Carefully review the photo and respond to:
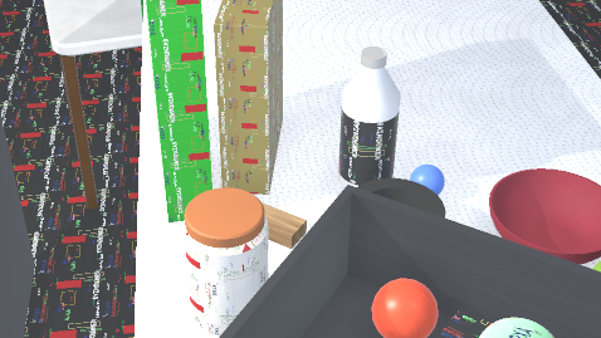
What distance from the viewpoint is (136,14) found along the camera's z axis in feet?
6.55

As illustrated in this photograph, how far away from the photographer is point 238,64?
0.99 metres

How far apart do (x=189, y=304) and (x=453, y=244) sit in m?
0.28

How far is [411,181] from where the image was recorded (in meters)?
1.05

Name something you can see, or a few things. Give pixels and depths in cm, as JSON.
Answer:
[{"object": "box", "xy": [176, 62], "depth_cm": 92.8}, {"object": "jar", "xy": [224, 255], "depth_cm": 84.0}, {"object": "bowl", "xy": [557, 214], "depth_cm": 106.7}]

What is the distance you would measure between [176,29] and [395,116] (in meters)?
0.29

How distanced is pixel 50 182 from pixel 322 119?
1211 mm

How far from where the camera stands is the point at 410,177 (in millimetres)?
1091

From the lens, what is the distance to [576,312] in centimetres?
85.2

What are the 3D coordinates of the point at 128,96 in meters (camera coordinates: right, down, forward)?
(-0.503, -0.214, 2.575)

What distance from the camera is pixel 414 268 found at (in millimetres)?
928

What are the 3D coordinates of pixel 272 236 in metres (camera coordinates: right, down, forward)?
(-0.033, 0.079, 1.028)

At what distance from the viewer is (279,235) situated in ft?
3.35

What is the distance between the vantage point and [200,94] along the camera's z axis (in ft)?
3.14
